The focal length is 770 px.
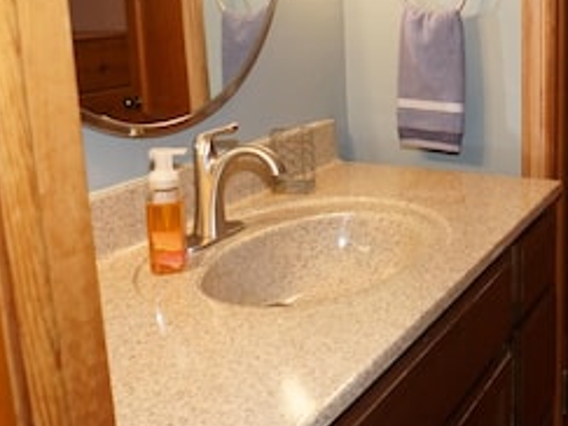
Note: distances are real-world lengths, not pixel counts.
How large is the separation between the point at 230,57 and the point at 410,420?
86 centimetres

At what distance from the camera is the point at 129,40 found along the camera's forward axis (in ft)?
4.66

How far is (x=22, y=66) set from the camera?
531 mm

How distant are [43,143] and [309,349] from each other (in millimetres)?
515

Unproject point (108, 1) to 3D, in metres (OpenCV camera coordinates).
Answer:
(-0.29, -0.37, 1.39)

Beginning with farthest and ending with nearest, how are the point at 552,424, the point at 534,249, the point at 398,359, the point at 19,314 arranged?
1. the point at 552,424
2. the point at 534,249
3. the point at 398,359
4. the point at 19,314

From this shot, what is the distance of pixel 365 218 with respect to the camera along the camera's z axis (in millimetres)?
1579

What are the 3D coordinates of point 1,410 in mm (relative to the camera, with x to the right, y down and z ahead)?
(-173, 124, 561)

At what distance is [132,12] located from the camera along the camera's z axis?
1.42 metres

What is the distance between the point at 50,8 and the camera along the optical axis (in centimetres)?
54

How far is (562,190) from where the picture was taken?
170 cm

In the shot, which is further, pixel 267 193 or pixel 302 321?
pixel 267 193

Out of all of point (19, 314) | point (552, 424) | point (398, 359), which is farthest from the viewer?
point (552, 424)

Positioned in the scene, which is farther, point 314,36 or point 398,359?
point 314,36

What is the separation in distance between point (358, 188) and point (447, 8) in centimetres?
50

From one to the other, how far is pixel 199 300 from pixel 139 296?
0.10 metres

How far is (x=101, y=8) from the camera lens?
1.38m

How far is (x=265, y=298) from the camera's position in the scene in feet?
4.78

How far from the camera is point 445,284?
1124mm

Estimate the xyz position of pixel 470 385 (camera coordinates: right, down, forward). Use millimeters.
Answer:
(314, 287, 1270)

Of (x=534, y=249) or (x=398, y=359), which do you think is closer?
(x=398, y=359)

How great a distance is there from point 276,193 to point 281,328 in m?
0.67

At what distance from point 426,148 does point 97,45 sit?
0.82 m
